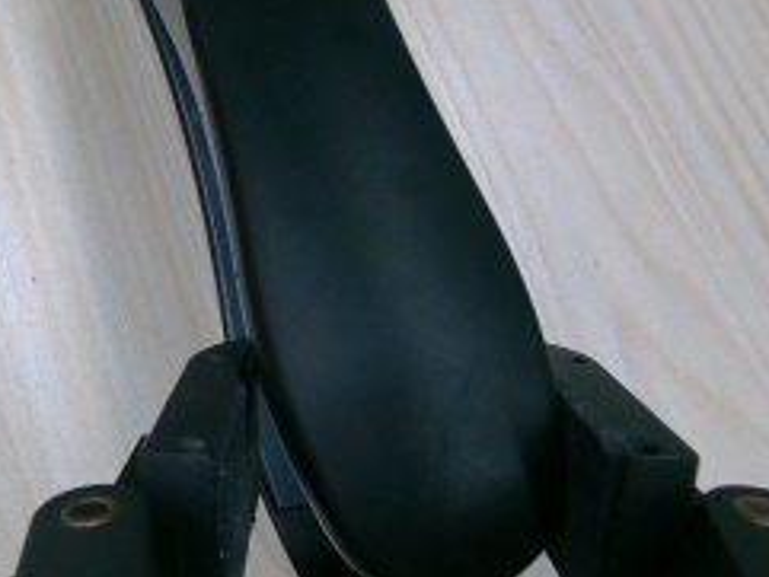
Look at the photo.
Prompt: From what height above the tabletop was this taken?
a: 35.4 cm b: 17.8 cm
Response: b

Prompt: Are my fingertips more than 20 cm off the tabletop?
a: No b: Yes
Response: a

